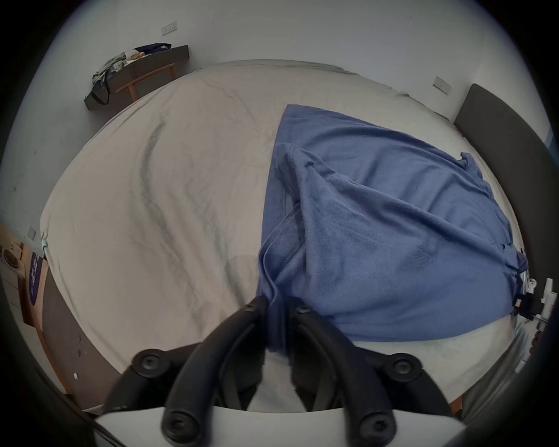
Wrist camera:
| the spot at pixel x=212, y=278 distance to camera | 11.7 centimetres. |
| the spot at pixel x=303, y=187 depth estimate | 18.2 centimetres. |
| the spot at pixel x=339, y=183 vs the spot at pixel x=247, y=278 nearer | The spot at pixel x=247, y=278. |
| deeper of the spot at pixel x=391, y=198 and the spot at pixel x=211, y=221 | The spot at pixel x=391, y=198. |
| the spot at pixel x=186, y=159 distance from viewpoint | 18.2 centimetres. |
